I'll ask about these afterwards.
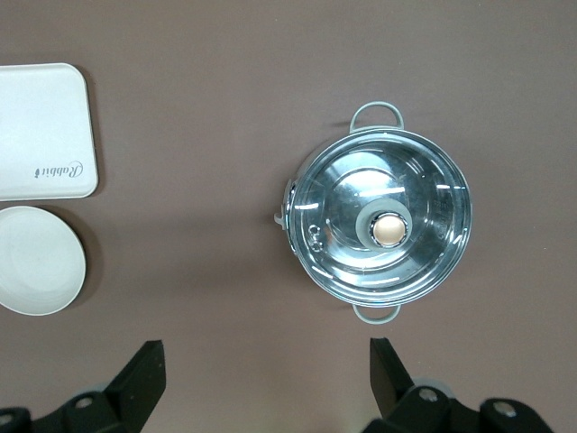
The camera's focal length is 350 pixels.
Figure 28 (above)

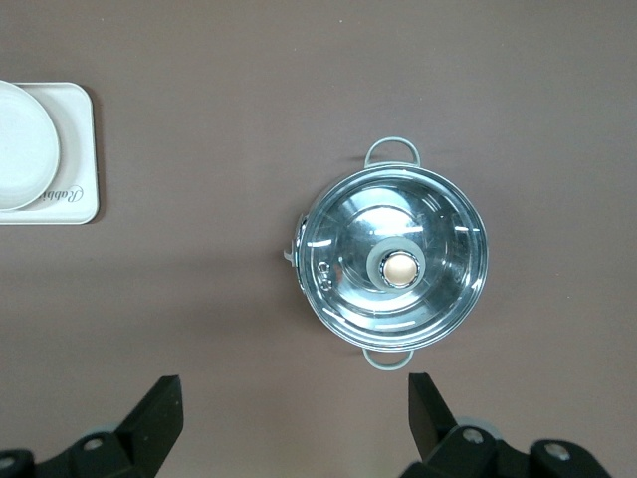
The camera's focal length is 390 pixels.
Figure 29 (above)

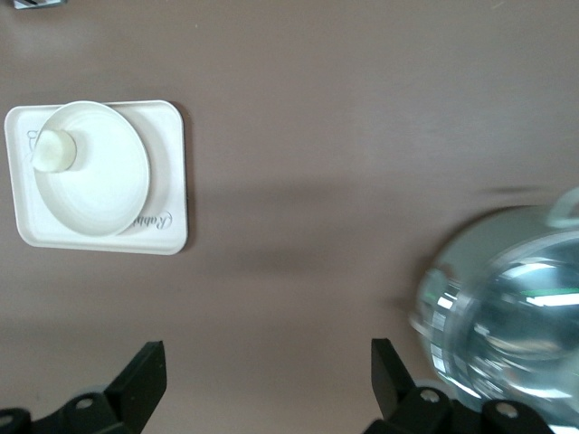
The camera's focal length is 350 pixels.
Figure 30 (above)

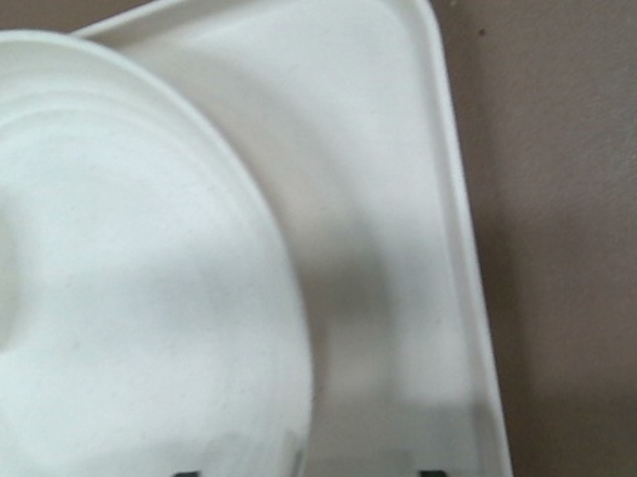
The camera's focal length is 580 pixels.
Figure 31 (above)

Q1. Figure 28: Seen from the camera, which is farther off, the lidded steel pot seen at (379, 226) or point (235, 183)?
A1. Point (235, 183)

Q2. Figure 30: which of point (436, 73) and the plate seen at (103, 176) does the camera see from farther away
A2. The plate seen at (103, 176)

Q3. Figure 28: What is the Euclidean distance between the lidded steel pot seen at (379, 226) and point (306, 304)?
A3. 26.8 cm

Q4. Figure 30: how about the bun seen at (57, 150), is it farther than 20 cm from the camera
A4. Yes

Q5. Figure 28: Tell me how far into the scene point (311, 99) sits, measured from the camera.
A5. 56.6 cm

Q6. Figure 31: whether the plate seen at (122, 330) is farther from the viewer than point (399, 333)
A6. Yes

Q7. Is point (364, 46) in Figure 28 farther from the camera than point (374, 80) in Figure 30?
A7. Yes

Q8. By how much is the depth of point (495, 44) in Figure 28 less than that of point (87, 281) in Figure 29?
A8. 9.8 cm

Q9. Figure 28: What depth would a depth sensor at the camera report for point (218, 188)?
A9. 59.7 cm

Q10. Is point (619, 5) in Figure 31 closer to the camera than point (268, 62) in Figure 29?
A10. Yes

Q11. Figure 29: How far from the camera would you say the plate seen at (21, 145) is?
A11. 60.8 cm

